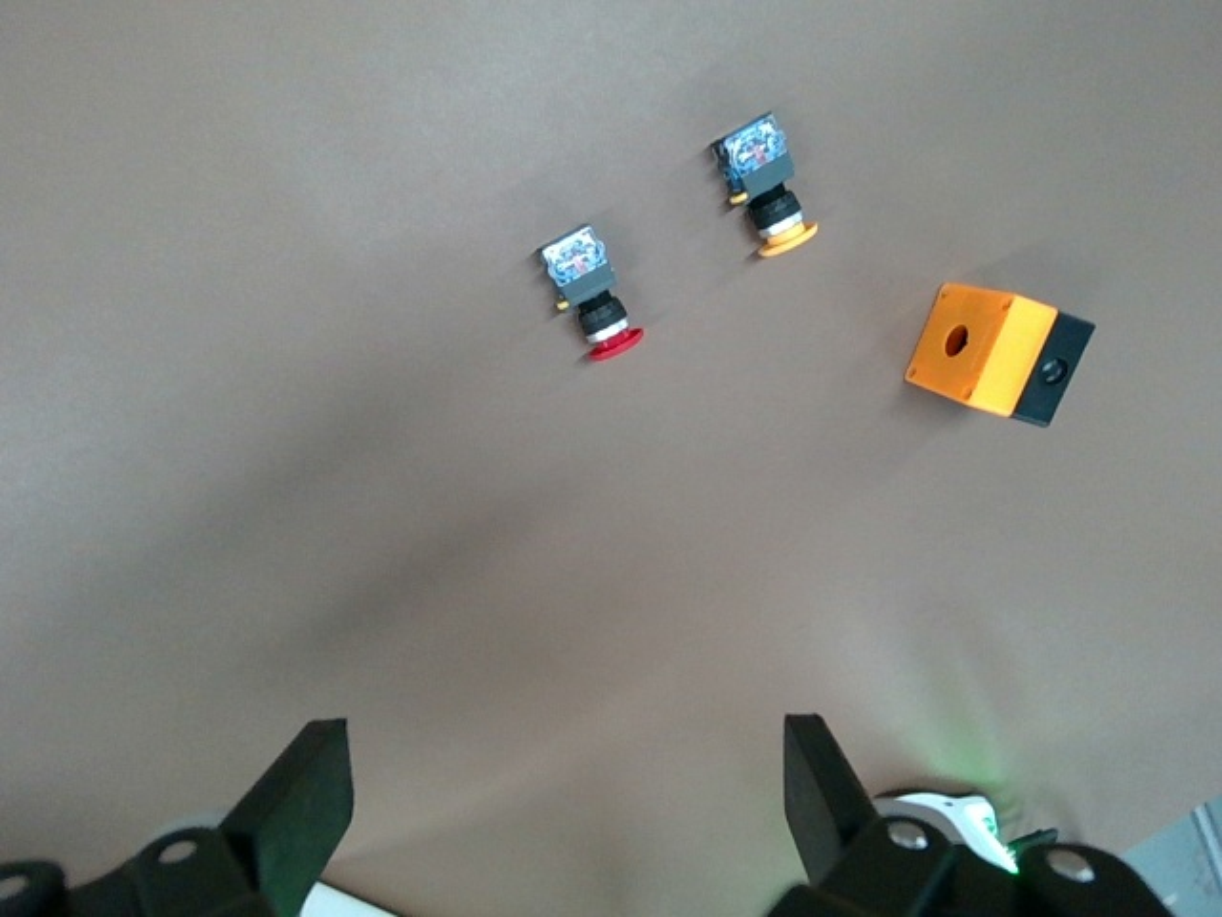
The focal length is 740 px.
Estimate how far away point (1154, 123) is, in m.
0.502
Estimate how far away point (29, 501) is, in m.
0.444
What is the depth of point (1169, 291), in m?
0.548
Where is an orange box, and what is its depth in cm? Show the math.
Position in the image: (997, 348)
Opposite edges: (925, 322), (1068, 380)
Apparent size = sqrt((1068 - 925)^2 + (380 - 322)^2) = 154 px
Physical size ≈ 9.7 cm
Distance = focal length * physical size / apparent size = 740 * 9.7 / 154 = 46.6 cm
